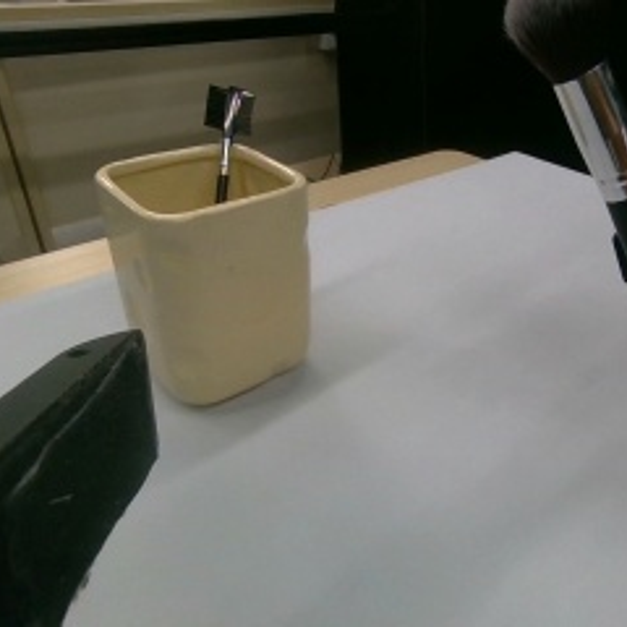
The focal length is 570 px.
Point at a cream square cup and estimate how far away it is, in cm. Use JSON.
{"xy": [212, 259], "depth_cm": 24.4}
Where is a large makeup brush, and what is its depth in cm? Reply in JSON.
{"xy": [557, 30], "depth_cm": 18.4}
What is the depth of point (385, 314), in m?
0.371
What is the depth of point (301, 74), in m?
1.760
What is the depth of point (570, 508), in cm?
24.7
